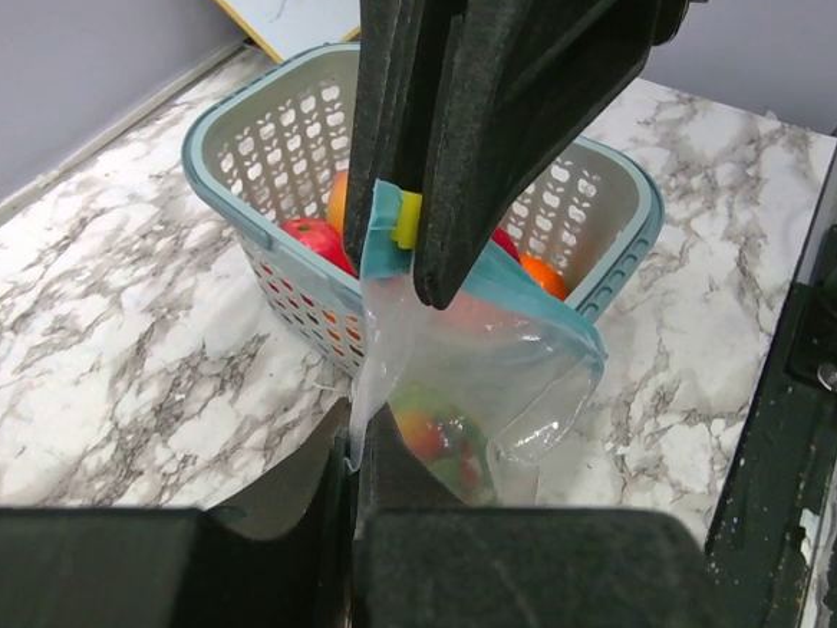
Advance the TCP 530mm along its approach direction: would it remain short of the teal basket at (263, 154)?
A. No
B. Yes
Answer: A.
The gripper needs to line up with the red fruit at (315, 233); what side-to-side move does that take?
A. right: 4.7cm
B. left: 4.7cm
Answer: B.
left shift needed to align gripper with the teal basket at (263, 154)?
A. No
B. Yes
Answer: B.
